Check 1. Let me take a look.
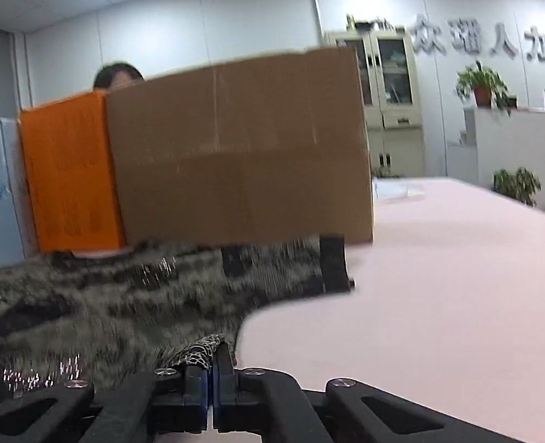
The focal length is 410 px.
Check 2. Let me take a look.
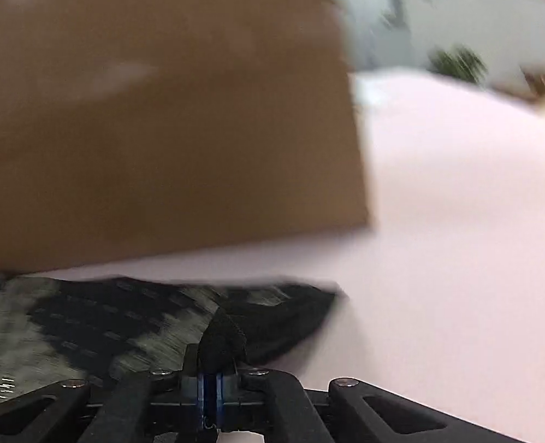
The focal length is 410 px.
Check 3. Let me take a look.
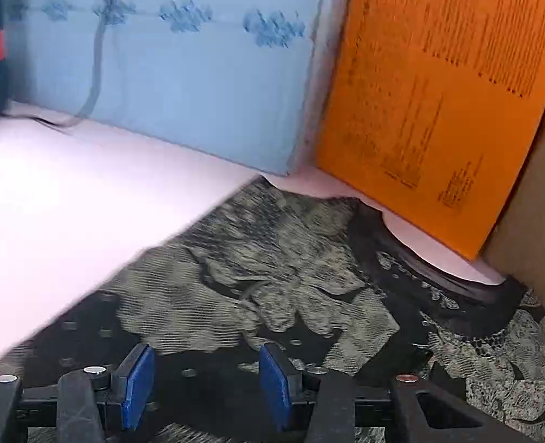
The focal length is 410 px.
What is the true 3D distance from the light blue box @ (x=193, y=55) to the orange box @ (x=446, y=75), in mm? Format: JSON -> {"estimate_mm": 232}
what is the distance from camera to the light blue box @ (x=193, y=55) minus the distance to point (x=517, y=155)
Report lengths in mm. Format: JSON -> {"estimate_mm": 74}
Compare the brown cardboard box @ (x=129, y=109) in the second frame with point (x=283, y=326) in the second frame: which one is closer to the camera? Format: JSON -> {"estimate": "point (x=283, y=326) in the second frame"}
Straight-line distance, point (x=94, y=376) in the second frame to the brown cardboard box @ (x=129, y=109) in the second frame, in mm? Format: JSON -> {"estimate_mm": 183}
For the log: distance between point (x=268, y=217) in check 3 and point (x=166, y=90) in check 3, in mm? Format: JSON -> {"estimate_mm": 180}
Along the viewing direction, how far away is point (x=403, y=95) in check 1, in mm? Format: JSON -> {"estimate_mm": 3764}
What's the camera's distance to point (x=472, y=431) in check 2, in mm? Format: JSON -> {"estimate_mm": 63}
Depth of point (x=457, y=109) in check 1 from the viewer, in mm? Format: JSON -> {"estimate_mm": 3915}
